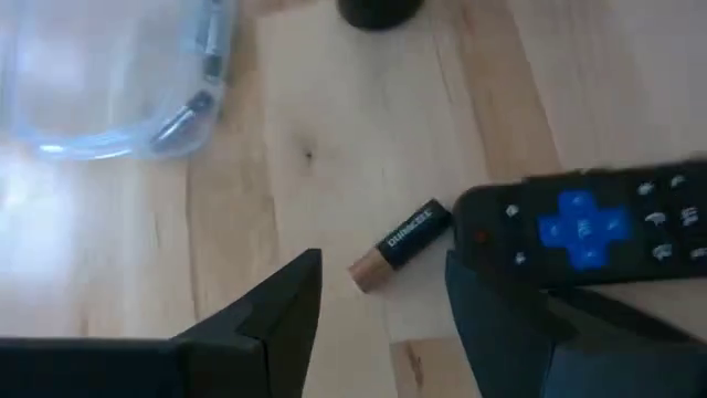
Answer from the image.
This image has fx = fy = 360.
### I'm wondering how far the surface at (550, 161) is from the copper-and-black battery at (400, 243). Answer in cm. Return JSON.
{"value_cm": 6.6}

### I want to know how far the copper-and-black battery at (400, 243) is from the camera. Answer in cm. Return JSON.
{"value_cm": 13.6}

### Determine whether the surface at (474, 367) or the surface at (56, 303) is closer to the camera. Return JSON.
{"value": "surface at (474, 367)"}

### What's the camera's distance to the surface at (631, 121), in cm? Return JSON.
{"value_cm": 13.3}

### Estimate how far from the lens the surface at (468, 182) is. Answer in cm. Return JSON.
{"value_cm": 14.3}

